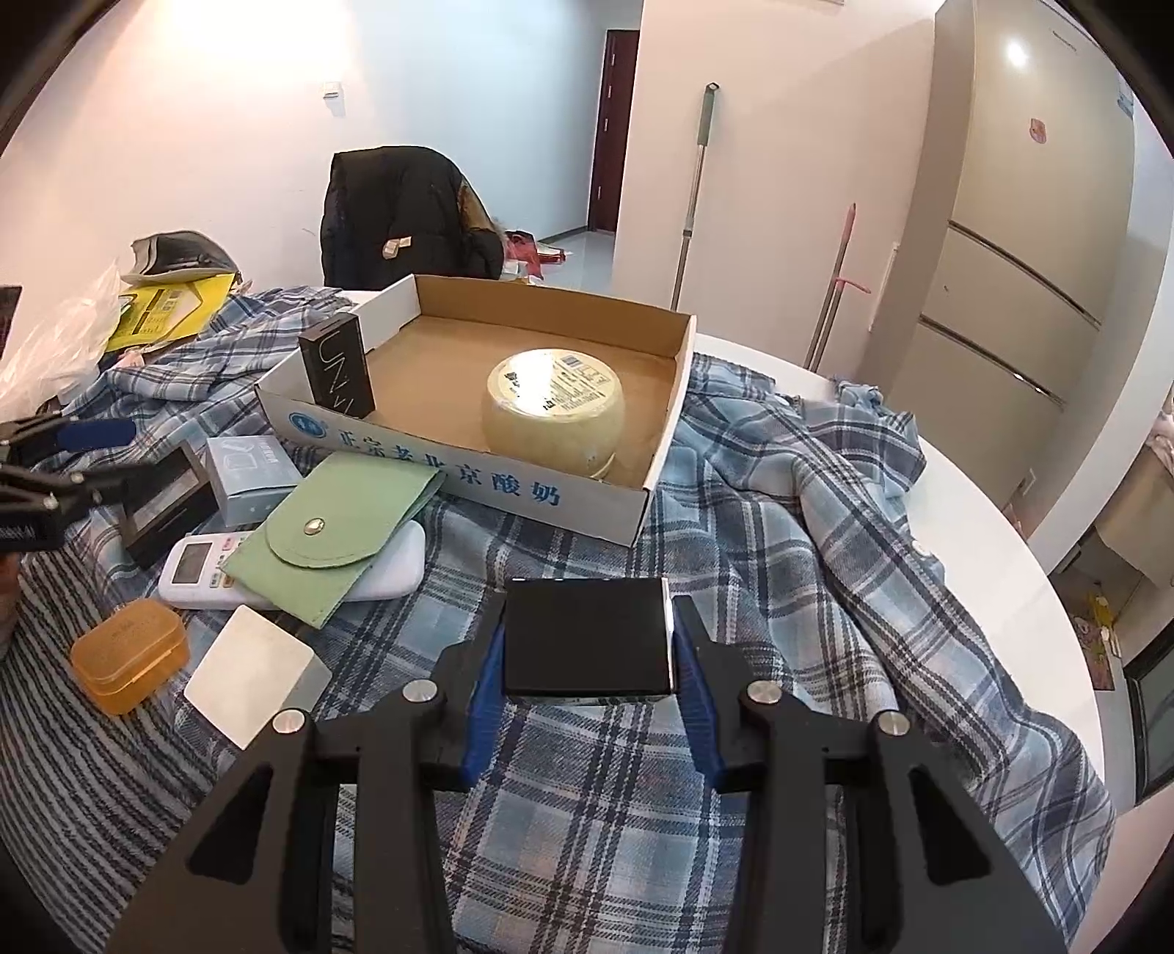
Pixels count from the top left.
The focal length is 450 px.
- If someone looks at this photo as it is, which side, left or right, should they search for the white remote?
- left
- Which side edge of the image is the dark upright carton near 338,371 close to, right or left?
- left
